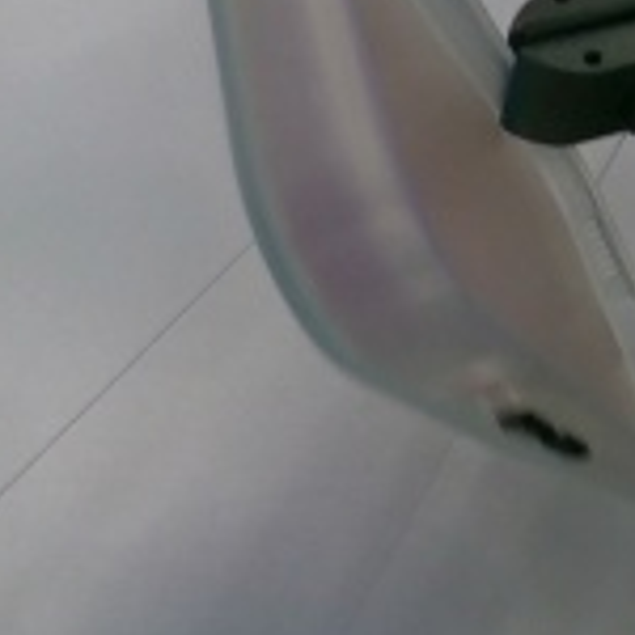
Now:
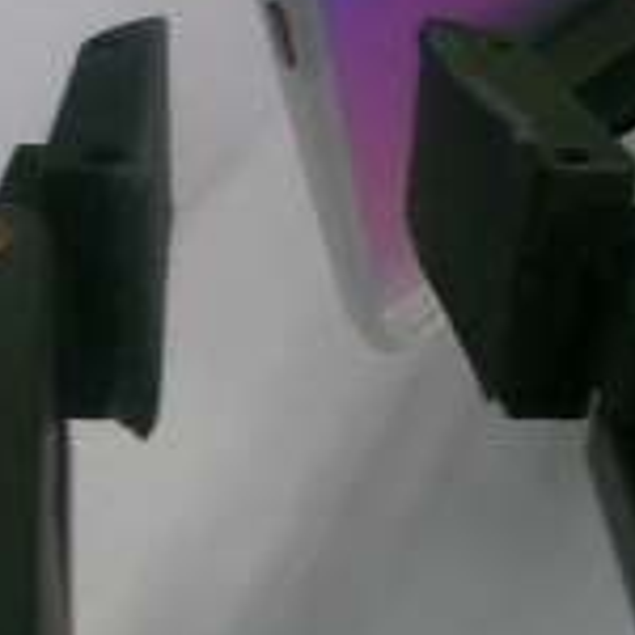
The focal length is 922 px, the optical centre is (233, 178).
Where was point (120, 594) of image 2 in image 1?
out of view
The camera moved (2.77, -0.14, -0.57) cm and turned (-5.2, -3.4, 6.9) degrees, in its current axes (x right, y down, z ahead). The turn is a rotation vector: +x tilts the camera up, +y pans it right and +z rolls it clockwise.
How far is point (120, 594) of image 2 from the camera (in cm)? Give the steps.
Match in image 1: out of view, so can't triangulate
Depth by eye ≈ 23.0 cm
